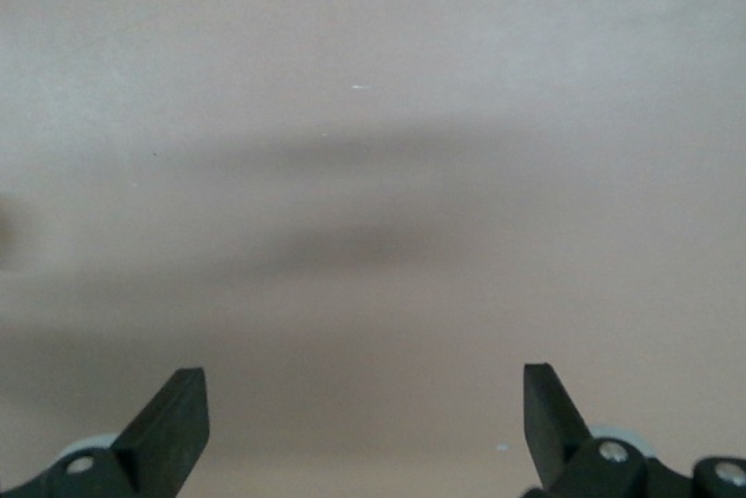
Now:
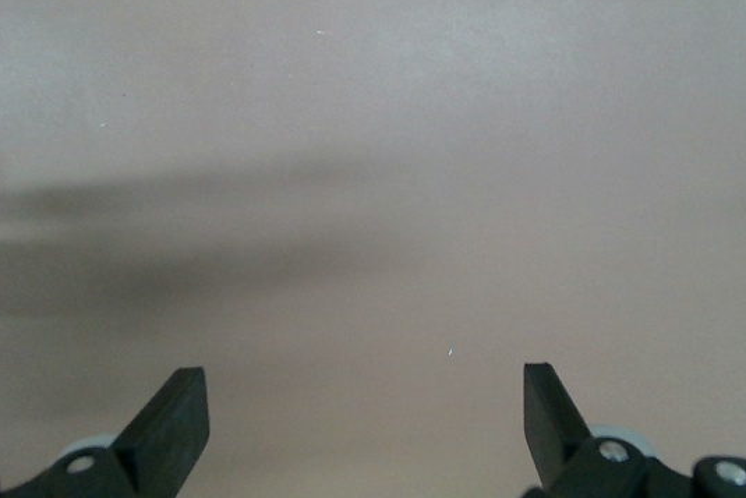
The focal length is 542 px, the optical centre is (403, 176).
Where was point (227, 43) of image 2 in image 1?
[260, 101]
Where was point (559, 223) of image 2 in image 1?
[639, 309]
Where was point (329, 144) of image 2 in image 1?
[369, 210]
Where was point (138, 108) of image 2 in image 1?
[171, 168]
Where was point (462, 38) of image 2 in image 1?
[521, 92]
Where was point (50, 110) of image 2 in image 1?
[87, 170]
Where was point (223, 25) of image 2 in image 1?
[255, 81]
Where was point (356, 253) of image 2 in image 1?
[398, 330]
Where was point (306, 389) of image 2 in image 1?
[343, 472]
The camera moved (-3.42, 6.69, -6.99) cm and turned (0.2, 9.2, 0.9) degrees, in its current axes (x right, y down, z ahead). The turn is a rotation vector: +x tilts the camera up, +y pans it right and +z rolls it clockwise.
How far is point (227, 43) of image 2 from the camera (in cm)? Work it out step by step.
In image 1: (260, 101)
Lens distortion: small
With the camera's turn undone = (260, 101) rotated by (-0.2, -9.2, -0.9) degrees = (161, 102)
Shift in x = 161 - 227 = -66 px
Pixels from centre = 161 - 403 = -242 px
Depth = (focal length * move right - pixels from centre * move ahead) / shift = (542 * (-3.42) - (-242) * (-6.99)) / (-66) = (-1853.64 - 1691.58) / (-66) = -3545.22 / (-66) = 53.7 cm
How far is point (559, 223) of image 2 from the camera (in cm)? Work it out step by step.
In image 1: (639, 309)
Lens distortion: small
With the camera's turn undone = (639, 309) rotated by (-0.2, -9.2, -0.9) degrees = (544, 301)
Shift in y = 301 - 223 = 78 px
Pixels from centre = 301 - 176 = 125 px
Depth = (focal length * move down - pixels from centre * move ahead) / shift = (542 * 6.69 - 125 * (-6.99)) / 78 = (3625.98 - (-873.75)) / 78 = 4499.73 / 78 = 57.7 cm
